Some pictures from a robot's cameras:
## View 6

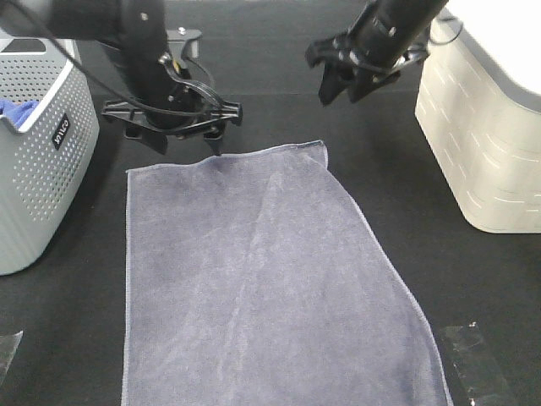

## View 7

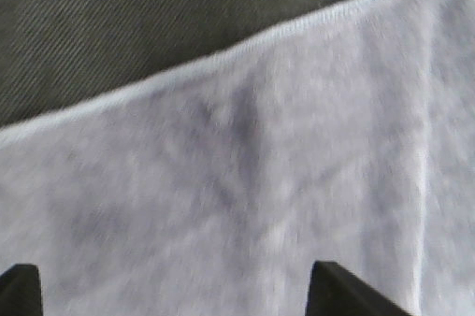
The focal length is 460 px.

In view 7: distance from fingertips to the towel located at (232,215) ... 3 inches.
